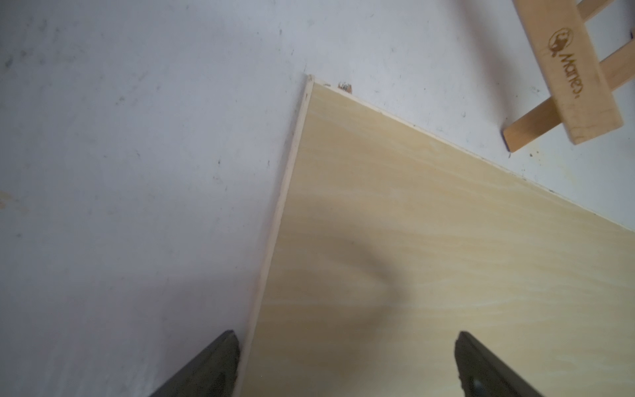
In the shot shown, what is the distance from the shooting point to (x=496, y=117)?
185 millimetres

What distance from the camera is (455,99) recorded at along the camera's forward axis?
170 mm

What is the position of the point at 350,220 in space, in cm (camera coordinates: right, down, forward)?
(1.3, 0.8, 12.5)

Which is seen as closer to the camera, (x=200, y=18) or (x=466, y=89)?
(x=200, y=18)

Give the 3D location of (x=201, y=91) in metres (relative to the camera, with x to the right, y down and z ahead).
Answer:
(-0.061, -0.052, 0.108)

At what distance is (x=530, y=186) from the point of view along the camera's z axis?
0.183m

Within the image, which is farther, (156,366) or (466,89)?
(466,89)

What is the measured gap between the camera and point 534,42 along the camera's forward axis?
13.7 centimetres

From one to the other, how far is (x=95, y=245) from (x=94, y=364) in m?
0.041

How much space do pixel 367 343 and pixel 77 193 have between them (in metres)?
0.145

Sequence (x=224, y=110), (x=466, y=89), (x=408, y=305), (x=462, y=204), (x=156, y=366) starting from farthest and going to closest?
(x=466, y=89)
(x=462, y=204)
(x=408, y=305)
(x=224, y=110)
(x=156, y=366)

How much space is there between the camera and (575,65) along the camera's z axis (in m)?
0.131

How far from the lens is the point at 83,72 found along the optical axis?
0.305 feet

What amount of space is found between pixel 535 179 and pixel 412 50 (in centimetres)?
14.8

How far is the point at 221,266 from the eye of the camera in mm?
100

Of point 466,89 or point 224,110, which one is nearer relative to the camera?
point 224,110

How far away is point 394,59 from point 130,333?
19.9 cm

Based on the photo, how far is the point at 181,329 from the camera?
92 mm

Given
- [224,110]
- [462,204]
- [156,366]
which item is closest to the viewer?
[156,366]

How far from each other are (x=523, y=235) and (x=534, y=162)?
0.068 m

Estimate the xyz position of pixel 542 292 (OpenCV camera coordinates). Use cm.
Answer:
(16.7, 6.3, 17.2)

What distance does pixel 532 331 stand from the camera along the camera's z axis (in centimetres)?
16.2

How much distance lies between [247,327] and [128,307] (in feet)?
0.153
